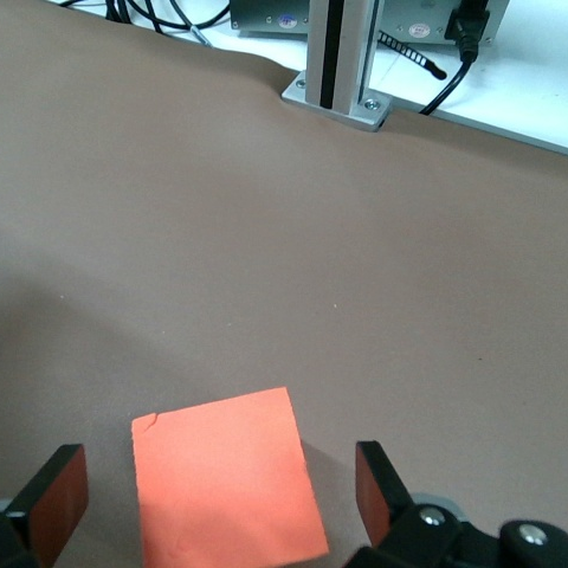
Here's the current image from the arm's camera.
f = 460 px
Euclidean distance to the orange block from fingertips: 16 mm
